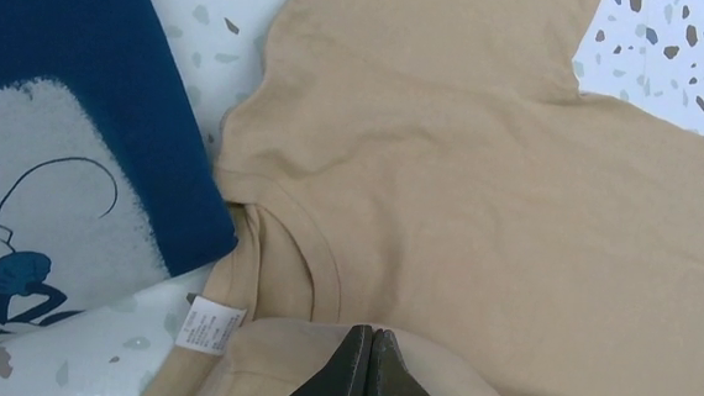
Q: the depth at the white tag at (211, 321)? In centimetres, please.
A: 27.0 cm
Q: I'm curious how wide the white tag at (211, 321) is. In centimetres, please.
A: 2.5 cm
